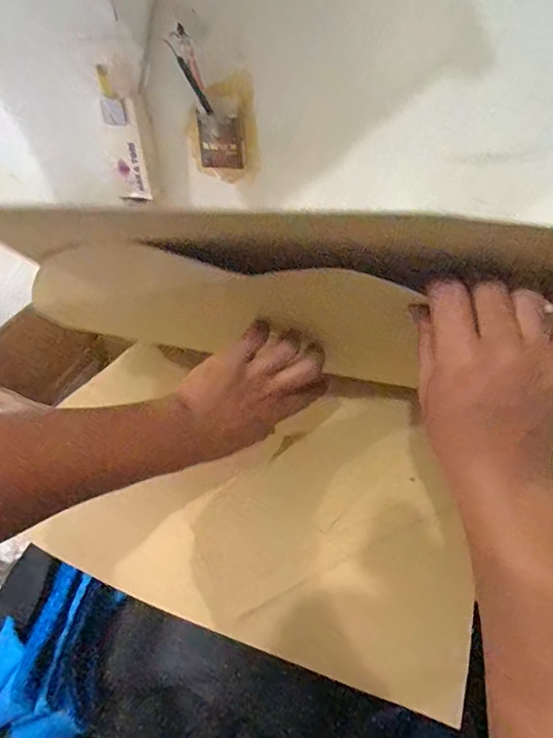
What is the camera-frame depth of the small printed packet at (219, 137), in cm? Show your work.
Edges: (214, 112), (214, 169)
Actual size across the view ≈ 7.2 cm
Apparent size = 169 - 112 = 57 px
Focal length ≈ 480 px
Depth = focal length * actual size / apparent size = 480 * 7.2 / 57 = 60.6 cm
